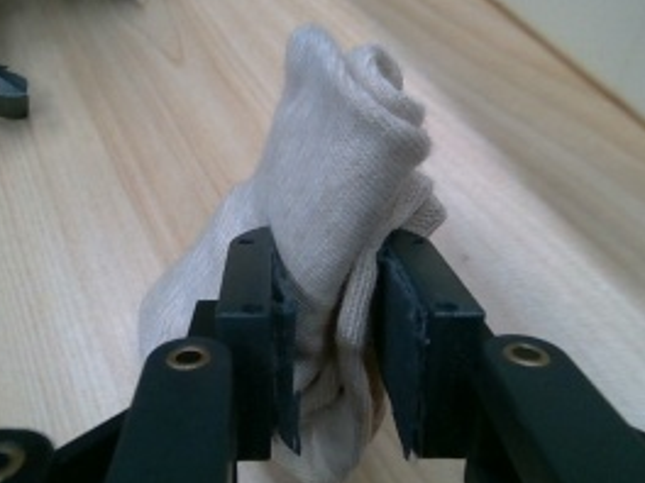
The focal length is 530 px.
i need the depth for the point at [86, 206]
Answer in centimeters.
18.3 centimetres, roughly.
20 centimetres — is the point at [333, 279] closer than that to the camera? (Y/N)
Y
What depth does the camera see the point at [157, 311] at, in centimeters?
It's about 13.3 centimetres away.
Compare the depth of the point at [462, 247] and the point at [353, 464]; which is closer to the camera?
I'd say the point at [353, 464].
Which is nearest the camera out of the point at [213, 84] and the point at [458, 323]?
The point at [458, 323].
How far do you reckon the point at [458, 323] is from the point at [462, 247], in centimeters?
It comes to 8.6 centimetres.
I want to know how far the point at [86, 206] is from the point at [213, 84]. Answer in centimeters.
Best guess: 6.7 centimetres.
